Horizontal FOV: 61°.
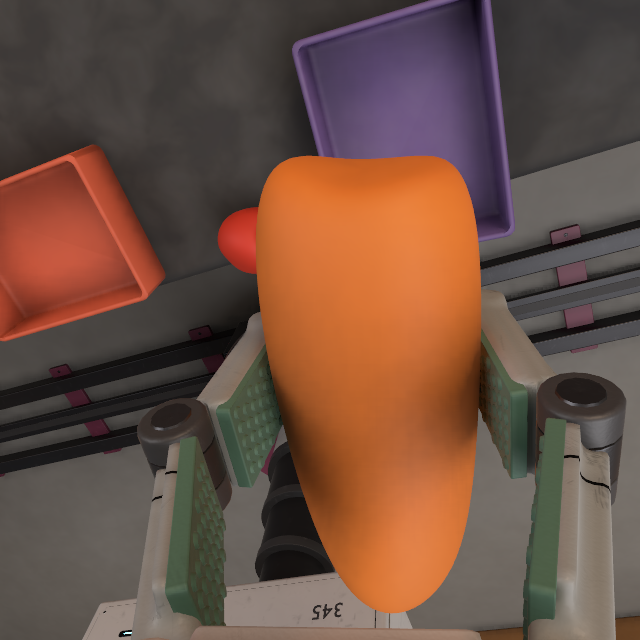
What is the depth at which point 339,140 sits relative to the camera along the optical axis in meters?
0.465

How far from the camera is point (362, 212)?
0.108m

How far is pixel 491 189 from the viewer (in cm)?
46.9

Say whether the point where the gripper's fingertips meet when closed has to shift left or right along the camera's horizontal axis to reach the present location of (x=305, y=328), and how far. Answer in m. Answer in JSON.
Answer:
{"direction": "left", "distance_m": 0.019}

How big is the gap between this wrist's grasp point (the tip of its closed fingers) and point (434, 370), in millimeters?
42

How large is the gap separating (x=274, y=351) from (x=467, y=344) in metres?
0.044

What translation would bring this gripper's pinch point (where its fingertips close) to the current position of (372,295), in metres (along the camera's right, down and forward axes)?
(-0.005, -0.014, -0.048)

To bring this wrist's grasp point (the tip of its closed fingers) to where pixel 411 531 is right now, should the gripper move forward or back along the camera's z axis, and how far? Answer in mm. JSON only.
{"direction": "back", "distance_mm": 26}

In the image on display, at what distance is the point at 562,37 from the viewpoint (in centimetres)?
41.5

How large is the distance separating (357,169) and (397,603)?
4.43 inches

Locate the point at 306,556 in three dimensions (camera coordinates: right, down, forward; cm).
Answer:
(-2.0, 34.5, 79.9)

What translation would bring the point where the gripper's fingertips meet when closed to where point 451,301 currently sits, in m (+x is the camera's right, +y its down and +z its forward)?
(0.011, -0.013, -0.044)

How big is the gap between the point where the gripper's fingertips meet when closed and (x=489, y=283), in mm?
1122

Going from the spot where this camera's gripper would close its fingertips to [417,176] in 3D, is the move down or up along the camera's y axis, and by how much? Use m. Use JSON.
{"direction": "up", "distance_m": 0.038}

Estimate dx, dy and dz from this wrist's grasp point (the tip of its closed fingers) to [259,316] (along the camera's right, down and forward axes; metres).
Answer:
(-0.034, -0.010, 0.003)

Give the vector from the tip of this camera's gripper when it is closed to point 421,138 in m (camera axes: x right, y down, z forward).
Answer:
(0.069, -0.161, 0.299)

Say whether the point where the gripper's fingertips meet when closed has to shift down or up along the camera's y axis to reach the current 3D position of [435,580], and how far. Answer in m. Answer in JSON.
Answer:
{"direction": "down", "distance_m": 0.060}

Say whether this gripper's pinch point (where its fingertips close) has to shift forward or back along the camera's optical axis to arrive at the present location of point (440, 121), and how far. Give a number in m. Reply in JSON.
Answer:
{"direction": "forward", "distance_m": 0.291}

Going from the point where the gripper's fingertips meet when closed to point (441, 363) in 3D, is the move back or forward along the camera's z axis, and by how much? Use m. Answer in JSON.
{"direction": "back", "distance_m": 0.041}
